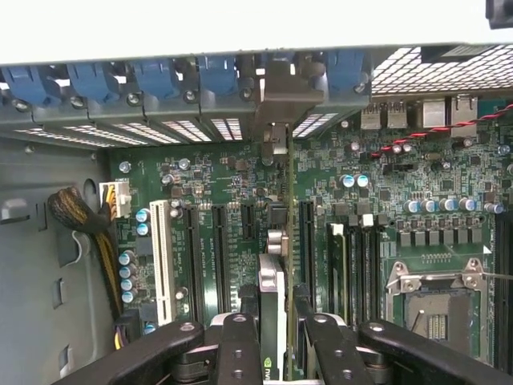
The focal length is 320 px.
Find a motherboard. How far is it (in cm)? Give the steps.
Location: (394, 245)
Edges: (117, 230), (495, 240)
Size in pixels = sqrt((495 - 117)**2 + (240 - 230)**2) = 378 px
Physical size ~ 27.5 cm
Distance from the camera = focal length * physical size / size in pixels = 320 * 27.5 / 378 = 23.3 cm
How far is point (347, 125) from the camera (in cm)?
21.5
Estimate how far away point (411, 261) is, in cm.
22.9
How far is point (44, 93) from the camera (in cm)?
10.1
